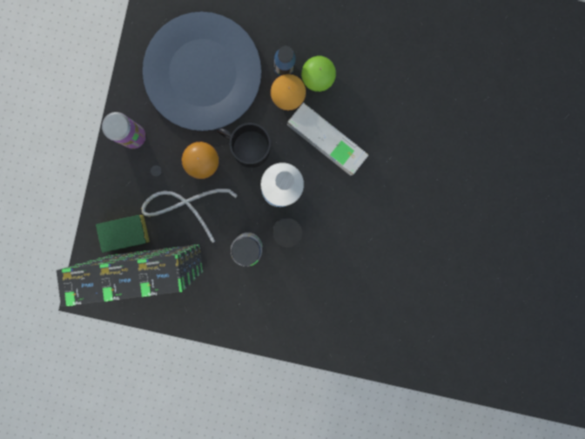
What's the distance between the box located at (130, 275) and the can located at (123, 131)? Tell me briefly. Roughly 300 mm.
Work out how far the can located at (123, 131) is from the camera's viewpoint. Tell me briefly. Approximately 977 mm.
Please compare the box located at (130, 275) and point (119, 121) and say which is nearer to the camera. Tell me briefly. The box located at (130, 275) is nearer.
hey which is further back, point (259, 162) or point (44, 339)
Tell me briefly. point (44, 339)
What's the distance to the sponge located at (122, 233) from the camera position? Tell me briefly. Around 1075 mm.
